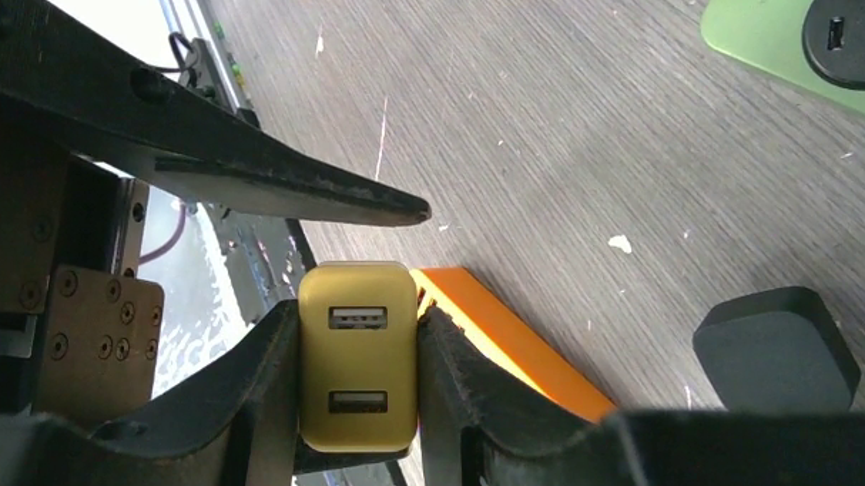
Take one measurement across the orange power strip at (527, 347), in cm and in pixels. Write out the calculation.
Physical size ≈ 10.8 cm
Opposite edges: (412, 271), (612, 403)
Size in the image = sqrt((612 - 412)^2 + (403 - 271)^2) = 240 px
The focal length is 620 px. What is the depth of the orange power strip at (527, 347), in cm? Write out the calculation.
Distance = focal length * physical size / size in the image = 620 * 10.8 / 240 = 27.9 cm
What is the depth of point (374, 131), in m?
0.39
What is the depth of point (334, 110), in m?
0.43
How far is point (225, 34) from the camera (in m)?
0.59
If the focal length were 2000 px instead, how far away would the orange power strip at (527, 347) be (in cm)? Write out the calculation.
Distance = focal length * physical size / size in the image = 2000 * 10.8 / 240 = 90.0 cm
